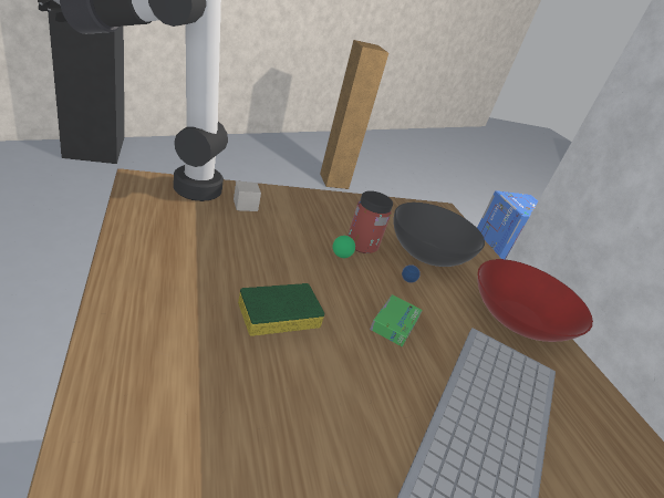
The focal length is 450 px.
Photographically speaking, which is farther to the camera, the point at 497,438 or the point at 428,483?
the point at 497,438

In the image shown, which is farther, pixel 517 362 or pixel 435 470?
pixel 517 362

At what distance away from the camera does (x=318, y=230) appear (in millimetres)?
851

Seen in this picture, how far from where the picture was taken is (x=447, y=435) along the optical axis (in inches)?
20.28

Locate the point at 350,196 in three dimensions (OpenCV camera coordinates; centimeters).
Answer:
(4.0, -11.7, 100.5)

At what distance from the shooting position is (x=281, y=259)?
74.6cm

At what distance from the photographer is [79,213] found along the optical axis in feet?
7.065

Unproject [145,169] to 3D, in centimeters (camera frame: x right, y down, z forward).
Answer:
(-109.7, -46.6, 264.9)

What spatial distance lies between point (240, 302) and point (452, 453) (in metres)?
0.323

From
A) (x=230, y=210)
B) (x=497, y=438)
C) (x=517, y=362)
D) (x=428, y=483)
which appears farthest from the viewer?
(x=230, y=210)

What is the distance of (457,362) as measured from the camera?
24.66 inches

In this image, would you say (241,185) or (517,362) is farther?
(241,185)

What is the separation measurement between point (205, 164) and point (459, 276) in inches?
20.01

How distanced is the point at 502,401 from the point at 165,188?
0.666 metres

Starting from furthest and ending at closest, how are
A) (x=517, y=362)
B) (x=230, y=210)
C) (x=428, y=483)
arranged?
(x=230, y=210)
(x=517, y=362)
(x=428, y=483)

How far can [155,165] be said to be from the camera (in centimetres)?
272.3

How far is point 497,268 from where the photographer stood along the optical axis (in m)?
0.816

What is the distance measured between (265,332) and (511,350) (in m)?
0.365

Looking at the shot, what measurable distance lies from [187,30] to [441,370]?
63.3cm

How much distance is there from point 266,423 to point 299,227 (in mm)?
422

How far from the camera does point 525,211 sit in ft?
6.232

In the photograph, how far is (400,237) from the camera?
32.36 inches

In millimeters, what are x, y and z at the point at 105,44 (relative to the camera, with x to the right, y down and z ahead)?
(-1134, -1023, 2259)
